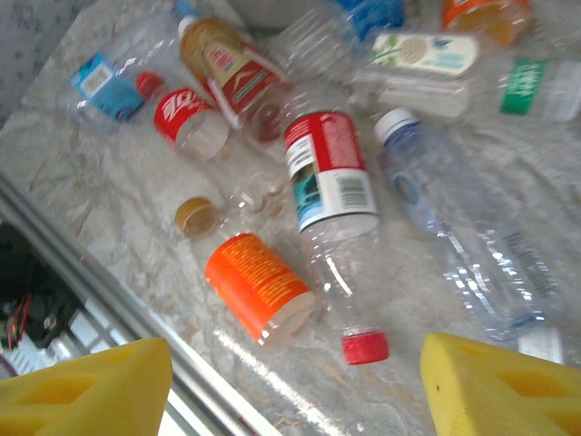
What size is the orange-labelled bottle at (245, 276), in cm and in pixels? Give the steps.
Actual size ≈ 15.4 cm
Endpoints: (178, 209), (298, 329)
Size in the image = √((298 − 178)² + (329 − 209)²) = 170 px
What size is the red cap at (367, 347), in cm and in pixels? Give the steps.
Actual size ≈ 3.2 cm
Endpoints: (342, 351), (388, 345)
Size in the image = √((388 − 342)² + (351 − 345)²) = 46 px
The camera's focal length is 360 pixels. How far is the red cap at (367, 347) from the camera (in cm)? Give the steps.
Depth = focal length × actual size ÷ size in the image = 360 × 3.2 ÷ 46 = 25.0 cm
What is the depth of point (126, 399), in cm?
7.1
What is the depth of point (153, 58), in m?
0.410
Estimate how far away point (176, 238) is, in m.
0.378
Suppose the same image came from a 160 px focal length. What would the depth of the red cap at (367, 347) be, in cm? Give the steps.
Depth = focal length × actual size ÷ size in the image = 160 × 3.2 ÷ 46 = 11.1 cm
